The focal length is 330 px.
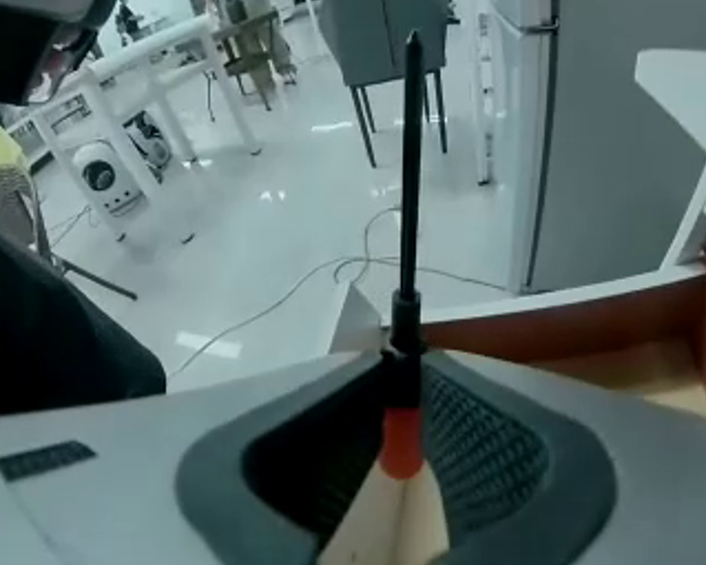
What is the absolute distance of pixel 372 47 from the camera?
931 millimetres

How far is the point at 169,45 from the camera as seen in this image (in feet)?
3.521

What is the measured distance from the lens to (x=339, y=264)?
3.659ft

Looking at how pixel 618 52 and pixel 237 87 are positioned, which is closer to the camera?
pixel 618 52

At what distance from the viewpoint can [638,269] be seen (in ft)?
2.221

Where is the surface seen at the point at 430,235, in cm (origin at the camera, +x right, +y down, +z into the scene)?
(25.5, -14.8, 108.3)

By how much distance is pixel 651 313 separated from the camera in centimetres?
21.2

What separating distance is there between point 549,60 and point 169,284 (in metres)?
1.380

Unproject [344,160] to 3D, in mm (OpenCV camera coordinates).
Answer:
(-51, -565, 1506)

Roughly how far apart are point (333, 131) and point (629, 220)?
5.053ft

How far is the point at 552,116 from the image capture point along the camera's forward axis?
0.437 meters

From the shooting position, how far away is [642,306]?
0.209 metres

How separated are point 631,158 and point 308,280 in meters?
0.945

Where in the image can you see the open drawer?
(574, 324)

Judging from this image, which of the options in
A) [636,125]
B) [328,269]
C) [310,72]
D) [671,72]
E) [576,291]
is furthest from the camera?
[310,72]

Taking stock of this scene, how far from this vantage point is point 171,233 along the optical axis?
146.2cm

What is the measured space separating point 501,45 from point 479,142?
57.1 centimetres

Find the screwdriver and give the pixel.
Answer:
(412, 162)

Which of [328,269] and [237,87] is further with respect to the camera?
[237,87]
